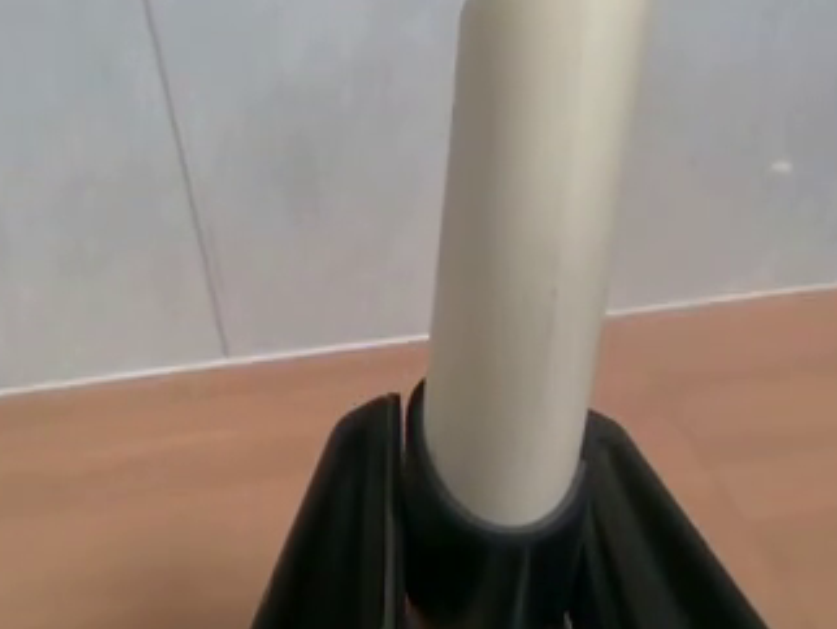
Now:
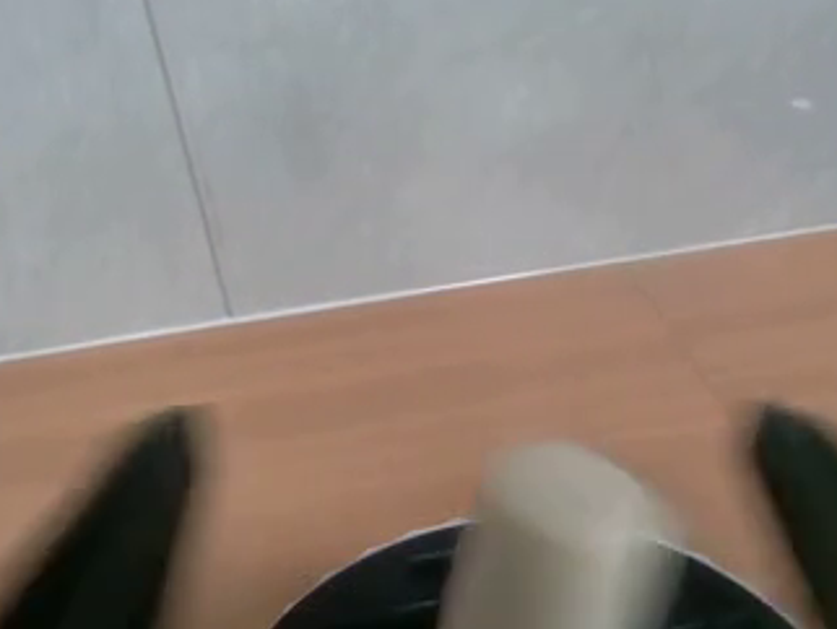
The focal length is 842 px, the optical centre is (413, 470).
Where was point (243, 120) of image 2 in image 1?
[247, 171]
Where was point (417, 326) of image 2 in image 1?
[410, 372]
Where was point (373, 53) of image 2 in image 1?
[375, 111]
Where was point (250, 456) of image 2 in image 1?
[245, 496]
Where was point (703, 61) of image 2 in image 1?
[690, 128]
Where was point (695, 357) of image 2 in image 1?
[678, 410]
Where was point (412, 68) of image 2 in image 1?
[412, 127]
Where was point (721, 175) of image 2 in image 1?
[705, 235]
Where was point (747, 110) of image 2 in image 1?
[731, 175]
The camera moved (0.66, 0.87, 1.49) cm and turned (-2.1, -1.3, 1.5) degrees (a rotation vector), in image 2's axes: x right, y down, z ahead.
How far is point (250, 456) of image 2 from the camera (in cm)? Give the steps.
Same point in image 1: (245, 496)
Lens distortion: small
Without the rotation = (245, 496) rotated by (2.1, 1.3, -1.5) degrees = (265, 469)
Shift in x = 265 - 250 = 15 px
Pixels from centre = 265 - 413 = -148 px
Depth = (focal length * move right - pixels from centre * move ahead) / shift = (842 * 0.66 - (-148) * 1.49) / 15 = (555.72 - (-220.52)) / 15 = 776.24 / 15 = 51.7 cm
